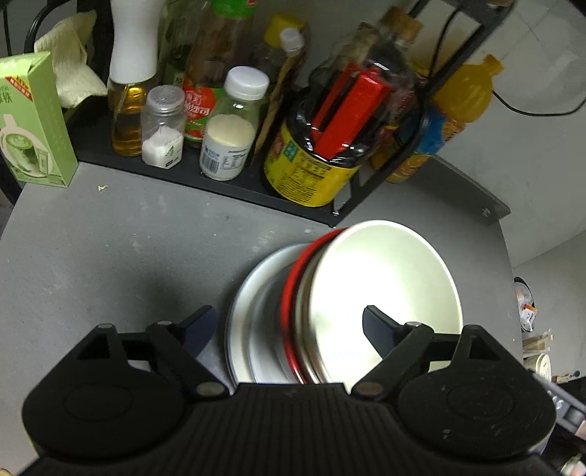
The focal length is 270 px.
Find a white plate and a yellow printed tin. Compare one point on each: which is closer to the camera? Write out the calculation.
White plate: pixel (241, 311), depth: about 22.5 cm
Yellow printed tin: pixel (303, 175), depth: about 27.0 cm
Depths: 22.5 < 27.0
Closer to the camera: white plate
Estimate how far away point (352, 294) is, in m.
0.203
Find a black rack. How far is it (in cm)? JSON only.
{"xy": [218, 186], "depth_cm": 28.9}
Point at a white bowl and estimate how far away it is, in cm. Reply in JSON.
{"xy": [384, 292], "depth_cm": 21.3}
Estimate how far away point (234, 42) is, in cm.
19.9
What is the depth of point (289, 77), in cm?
23.0
